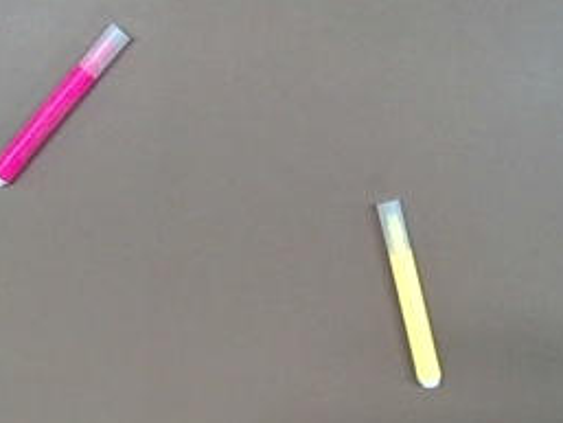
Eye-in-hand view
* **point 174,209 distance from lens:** 57.6 cm
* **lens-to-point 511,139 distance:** 58.7 cm
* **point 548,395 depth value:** 60.7 cm
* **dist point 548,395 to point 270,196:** 24.1 cm
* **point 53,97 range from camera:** 55.4 cm
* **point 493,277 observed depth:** 59.5 cm
